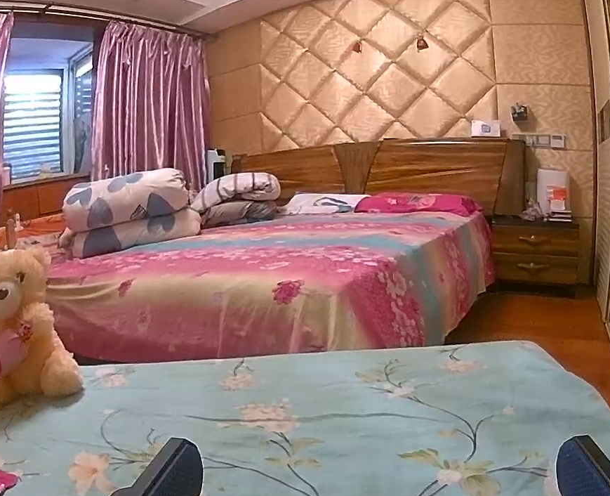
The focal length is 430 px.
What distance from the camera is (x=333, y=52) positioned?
9.437 ft

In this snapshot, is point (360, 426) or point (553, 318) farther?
point (553, 318)

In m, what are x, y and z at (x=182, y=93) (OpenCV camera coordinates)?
(-0.976, -1.216, 3.209)

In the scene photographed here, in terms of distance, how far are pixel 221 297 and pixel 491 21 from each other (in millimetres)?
2374

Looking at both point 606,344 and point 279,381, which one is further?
point 606,344

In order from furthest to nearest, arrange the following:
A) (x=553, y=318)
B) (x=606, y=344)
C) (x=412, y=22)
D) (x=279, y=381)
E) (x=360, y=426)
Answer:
(x=412, y=22) → (x=553, y=318) → (x=606, y=344) → (x=279, y=381) → (x=360, y=426)

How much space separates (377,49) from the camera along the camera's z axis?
2.716 m

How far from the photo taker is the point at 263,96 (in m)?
3.219

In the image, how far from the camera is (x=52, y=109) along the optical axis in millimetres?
2980

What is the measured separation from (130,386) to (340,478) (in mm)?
311

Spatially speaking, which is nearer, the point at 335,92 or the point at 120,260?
the point at 120,260

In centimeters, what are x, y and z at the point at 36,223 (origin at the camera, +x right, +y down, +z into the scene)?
(-160.4, -20.5, 228.0)

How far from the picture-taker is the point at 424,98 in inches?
103.33

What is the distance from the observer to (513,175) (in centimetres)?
230.0

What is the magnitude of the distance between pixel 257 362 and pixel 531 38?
8.507 ft

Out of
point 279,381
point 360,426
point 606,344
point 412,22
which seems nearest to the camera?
point 360,426

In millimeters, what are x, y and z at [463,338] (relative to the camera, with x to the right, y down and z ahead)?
(656, 368, 1726)

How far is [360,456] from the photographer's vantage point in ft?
0.951

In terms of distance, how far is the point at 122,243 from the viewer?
5.803 ft

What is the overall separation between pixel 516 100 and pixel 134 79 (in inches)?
98.47

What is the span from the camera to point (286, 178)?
10.140 feet

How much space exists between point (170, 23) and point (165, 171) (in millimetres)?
1859

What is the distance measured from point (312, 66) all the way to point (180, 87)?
40.17 inches
